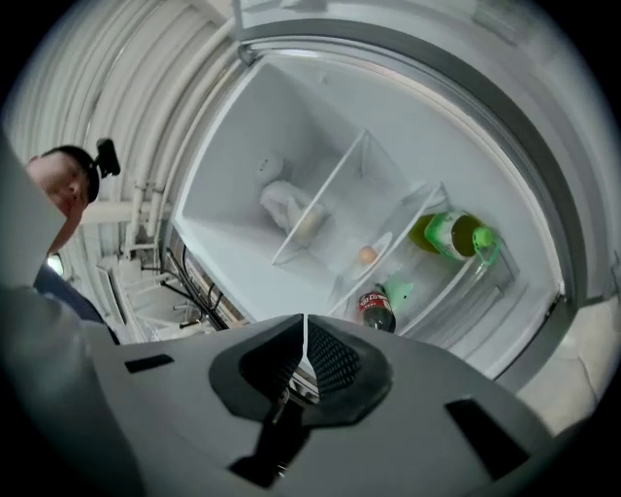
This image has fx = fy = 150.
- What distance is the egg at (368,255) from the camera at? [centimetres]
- 33.0 cm, roughly.
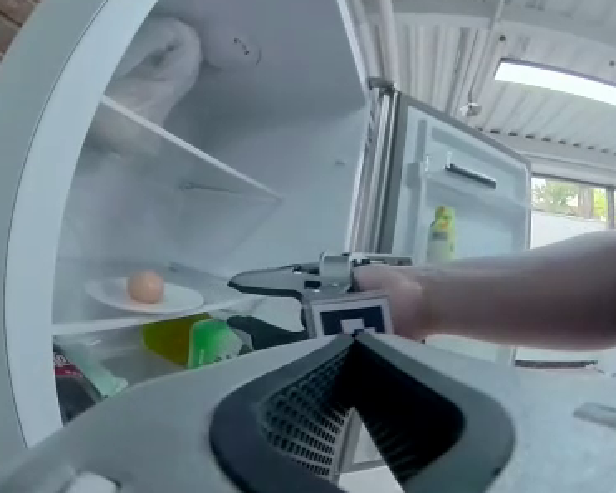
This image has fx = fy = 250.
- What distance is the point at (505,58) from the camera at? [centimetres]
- 107.3 cm, roughly.
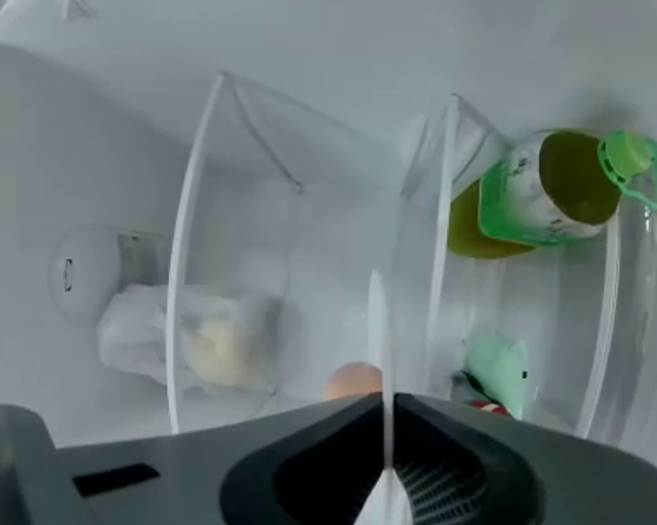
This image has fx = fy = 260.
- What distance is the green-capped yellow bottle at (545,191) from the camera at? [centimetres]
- 14.8 cm, roughly.
